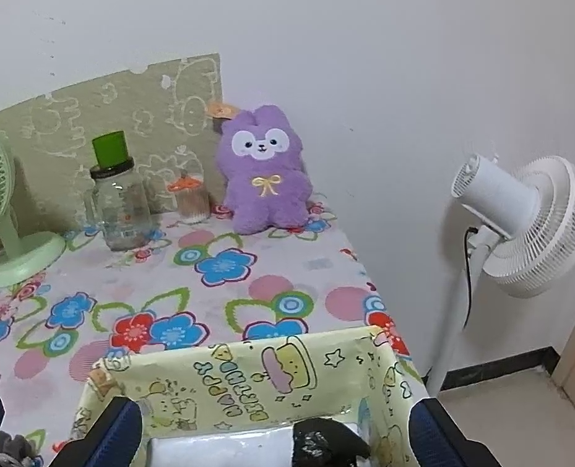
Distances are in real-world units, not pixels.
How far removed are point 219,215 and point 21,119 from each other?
441mm

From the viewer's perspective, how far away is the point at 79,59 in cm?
55.8

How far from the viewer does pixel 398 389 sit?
19.4 cm

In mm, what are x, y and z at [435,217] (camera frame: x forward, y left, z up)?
(796, -323, 43)

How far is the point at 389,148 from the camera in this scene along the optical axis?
716 millimetres

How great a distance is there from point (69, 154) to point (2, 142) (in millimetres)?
202

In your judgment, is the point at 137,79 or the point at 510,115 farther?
the point at 510,115

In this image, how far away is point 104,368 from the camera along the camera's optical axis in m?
0.217

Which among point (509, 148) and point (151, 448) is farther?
point (509, 148)

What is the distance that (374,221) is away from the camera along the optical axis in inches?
30.77

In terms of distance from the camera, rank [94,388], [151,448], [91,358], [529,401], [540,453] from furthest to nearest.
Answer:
1. [529,401]
2. [540,453]
3. [91,358]
4. [151,448]
5. [94,388]

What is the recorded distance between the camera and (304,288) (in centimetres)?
45.1

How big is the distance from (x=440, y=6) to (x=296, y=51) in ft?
0.982

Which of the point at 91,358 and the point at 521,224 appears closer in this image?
the point at 91,358

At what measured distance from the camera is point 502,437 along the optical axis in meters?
0.921

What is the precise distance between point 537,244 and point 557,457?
0.816 meters

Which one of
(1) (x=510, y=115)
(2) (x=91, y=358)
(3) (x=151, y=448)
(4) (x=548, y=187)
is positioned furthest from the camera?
(1) (x=510, y=115)

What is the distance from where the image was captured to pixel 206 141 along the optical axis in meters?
0.669

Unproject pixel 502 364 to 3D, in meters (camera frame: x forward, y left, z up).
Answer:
(1.098, -0.745, -0.415)

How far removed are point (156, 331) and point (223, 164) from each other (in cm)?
30.8

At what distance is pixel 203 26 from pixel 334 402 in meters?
0.605

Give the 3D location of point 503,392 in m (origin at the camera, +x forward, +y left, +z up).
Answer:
(1.074, -0.753, -0.510)

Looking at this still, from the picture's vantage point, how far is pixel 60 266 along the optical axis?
1.825 ft
